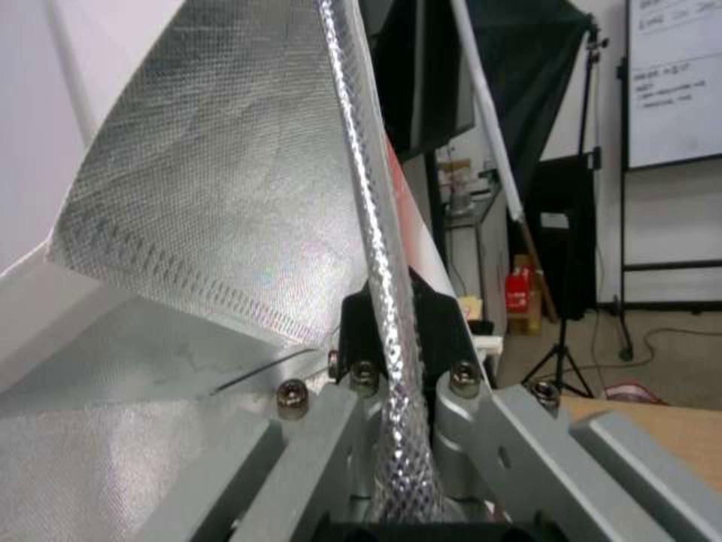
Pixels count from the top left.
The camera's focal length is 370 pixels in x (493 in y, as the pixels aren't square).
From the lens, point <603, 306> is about 2.47m away.
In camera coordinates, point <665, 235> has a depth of 2.25m.
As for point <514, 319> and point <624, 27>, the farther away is point <514, 319>.
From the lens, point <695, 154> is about 1.89m away.
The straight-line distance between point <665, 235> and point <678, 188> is 0.22m.
